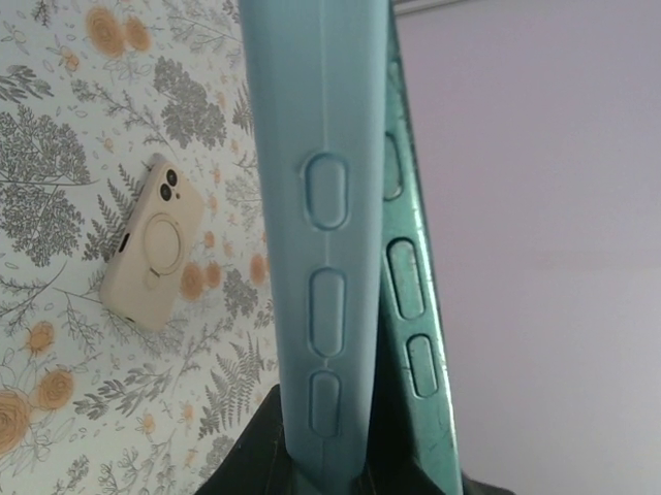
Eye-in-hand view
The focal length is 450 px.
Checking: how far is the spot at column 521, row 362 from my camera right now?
I'd estimate 71.6 cm.

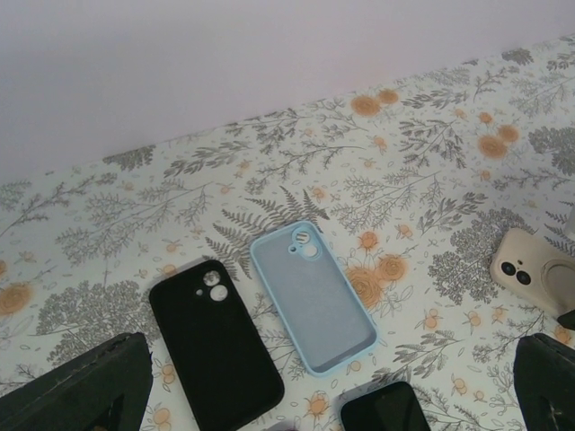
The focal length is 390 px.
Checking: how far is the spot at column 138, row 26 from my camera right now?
I'd estimate 36.7 cm.

